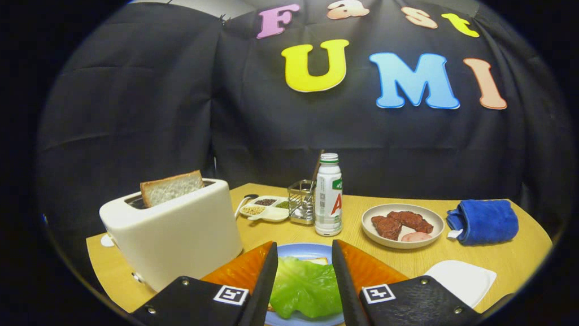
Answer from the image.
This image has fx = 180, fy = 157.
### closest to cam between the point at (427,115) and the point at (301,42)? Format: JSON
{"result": "point at (427,115)"}

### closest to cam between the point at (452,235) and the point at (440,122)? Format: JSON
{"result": "point at (452,235)"}

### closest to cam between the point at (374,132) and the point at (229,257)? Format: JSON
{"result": "point at (229,257)"}

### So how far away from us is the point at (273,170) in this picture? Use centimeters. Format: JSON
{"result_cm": 84.6}

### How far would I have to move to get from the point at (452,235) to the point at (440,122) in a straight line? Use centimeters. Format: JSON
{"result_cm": 48.5}

